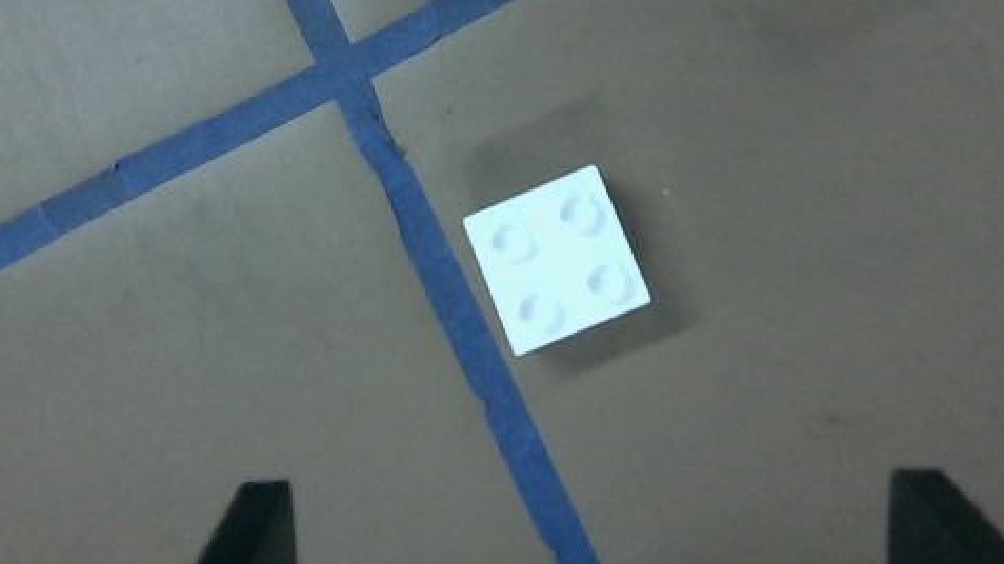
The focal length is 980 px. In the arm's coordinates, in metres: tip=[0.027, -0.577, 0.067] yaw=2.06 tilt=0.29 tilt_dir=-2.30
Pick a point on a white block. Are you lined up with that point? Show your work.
White block: at (554, 253)
Where the gripper would land: (596, 443)
Offset right in the image ≈ -0.007 m
Offset up in the image ≈ 0.042 m
Image right, in the arm's axes = (cos(yaw), sin(yaw)) = (cos(2.06), sin(2.06)) = (-0.470, 0.883)
Image up, in the arm's axes = (-sin(yaw), cos(yaw)) = (-0.883, -0.470)
Move = offset right × image right + offset up × image up = -0.007 × (-0.470, 0.883) + 0.042 × (-0.883, -0.470) = (-0.034, -0.026) m
Target = tip + move = (0.027, -0.577) + (-0.034, -0.026) = (-0.007, -0.603) m
Length of the move = √((-0.034)² + (-0.026)²) = 0.043 m
Lined up (within 0.02 m)? 0.043 ≥ 0.02, so no
